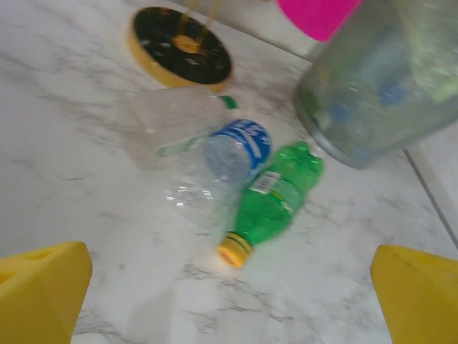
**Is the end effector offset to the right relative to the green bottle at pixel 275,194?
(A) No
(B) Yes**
(A)

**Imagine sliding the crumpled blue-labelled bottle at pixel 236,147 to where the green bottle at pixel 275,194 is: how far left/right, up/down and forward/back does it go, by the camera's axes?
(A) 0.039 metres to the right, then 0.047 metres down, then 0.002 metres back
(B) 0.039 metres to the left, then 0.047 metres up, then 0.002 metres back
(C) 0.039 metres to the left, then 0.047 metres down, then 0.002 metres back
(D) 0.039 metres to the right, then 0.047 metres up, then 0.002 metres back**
(A)

